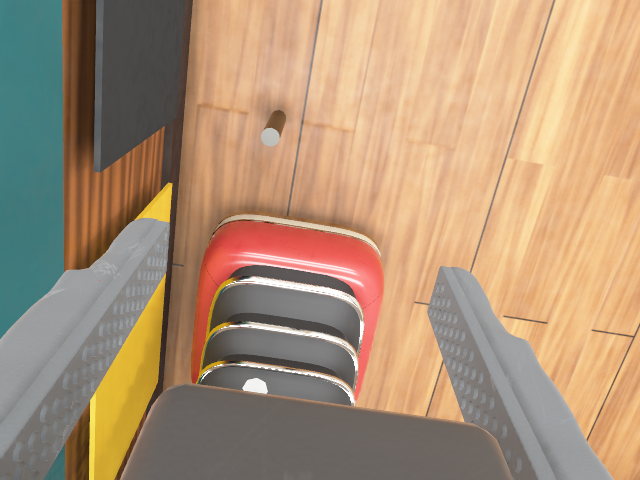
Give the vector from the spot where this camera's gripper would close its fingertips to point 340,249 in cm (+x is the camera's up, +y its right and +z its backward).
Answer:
(-1.4, 5.4, -113.5)

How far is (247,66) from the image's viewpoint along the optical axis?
1.317 m

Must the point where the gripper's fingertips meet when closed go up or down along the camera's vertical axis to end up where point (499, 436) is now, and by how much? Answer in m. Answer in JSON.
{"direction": "down", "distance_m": 0.029}

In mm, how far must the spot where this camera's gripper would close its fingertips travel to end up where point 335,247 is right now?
1139

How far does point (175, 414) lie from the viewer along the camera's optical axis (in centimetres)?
4.5

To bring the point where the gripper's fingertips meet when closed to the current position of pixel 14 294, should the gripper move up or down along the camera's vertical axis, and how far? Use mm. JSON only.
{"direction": "down", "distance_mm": 52}

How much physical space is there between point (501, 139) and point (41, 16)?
3.588 ft

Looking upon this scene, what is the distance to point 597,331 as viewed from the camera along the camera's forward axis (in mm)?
1590

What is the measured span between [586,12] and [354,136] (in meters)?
0.596

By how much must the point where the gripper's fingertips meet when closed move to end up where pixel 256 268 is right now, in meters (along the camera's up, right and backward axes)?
(-0.056, -0.138, -1.081)

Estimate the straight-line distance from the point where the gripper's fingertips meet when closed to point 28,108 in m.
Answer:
0.531

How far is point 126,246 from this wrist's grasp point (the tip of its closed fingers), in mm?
52

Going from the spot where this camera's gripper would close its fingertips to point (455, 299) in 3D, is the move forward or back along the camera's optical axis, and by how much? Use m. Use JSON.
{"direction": "back", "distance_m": 0.020}

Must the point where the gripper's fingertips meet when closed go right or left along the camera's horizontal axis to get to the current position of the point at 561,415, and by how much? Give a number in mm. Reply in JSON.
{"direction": "right", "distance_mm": 52}

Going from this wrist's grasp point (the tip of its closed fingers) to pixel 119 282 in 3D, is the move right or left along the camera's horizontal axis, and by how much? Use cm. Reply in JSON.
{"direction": "left", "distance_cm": 4.0}

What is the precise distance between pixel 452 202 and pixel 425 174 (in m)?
0.107

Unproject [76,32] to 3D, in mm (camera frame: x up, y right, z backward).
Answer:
(275, -323, -734)

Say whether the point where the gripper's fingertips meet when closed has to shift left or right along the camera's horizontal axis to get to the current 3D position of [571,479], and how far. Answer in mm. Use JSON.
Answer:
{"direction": "right", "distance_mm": 47}

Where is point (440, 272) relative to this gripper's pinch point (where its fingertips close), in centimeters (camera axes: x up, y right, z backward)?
(-0.1, 4.1, 0.3)

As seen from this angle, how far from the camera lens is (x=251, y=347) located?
1179 mm
